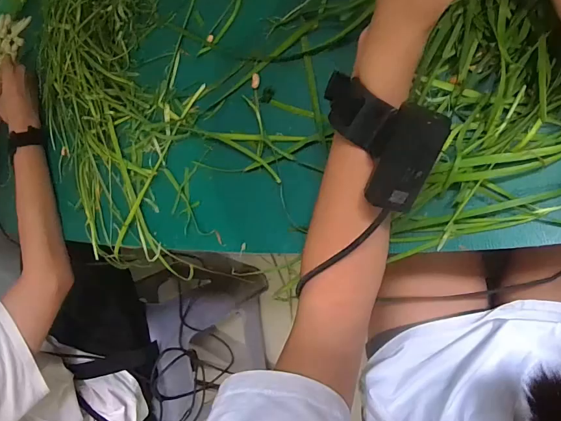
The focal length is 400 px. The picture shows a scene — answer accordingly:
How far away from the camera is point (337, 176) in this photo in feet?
0.930

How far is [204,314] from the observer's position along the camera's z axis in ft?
3.126

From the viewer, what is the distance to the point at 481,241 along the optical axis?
0.301 metres

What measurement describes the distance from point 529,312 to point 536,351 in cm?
5.0

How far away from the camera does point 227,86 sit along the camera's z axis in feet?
1.302

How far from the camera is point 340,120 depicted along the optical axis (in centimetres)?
26.4

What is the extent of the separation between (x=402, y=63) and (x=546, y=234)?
19.2cm

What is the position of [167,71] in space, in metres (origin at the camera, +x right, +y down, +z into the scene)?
(-0.139, -0.151, 0.430)

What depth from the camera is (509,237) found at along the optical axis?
293 millimetres

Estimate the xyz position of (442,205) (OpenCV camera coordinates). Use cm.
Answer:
(13.3, -0.3, 30.9)

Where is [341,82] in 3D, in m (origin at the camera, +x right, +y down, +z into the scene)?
(0.040, -0.087, 0.262)

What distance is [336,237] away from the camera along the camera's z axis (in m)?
0.286

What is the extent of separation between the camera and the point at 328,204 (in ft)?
0.959

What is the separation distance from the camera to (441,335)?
421mm
